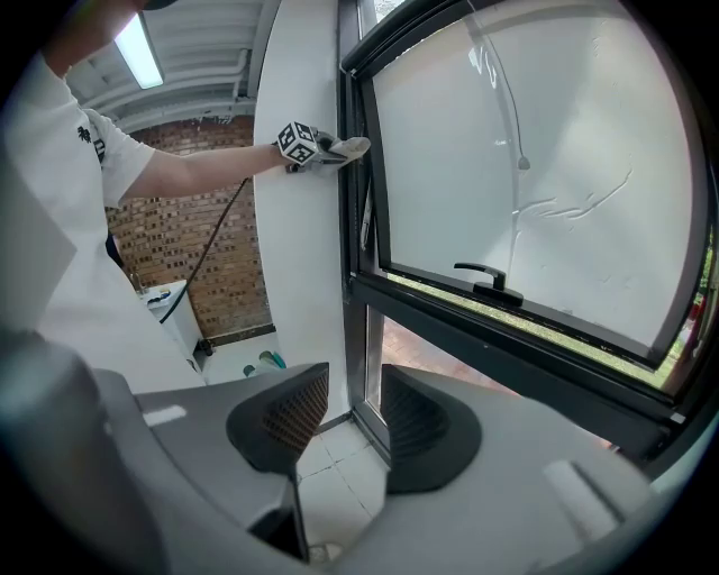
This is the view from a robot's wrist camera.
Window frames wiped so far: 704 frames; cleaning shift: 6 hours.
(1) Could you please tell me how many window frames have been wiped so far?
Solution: So far, 704 frames have been wiped.
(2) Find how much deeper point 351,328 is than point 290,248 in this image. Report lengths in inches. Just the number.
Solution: 6.6
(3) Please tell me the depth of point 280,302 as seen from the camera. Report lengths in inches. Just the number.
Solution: 21.5
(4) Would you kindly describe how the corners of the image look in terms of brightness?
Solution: Black, darkened by the round lens view
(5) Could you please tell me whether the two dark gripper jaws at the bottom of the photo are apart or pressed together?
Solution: Apart, with a gap between them
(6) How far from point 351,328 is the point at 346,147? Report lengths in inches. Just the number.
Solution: 24.6
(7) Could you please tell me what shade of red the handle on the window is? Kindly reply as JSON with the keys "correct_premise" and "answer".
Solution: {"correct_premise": false, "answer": "The window handle is not red; it is black."}
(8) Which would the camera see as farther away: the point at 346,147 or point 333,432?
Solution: point 333,432
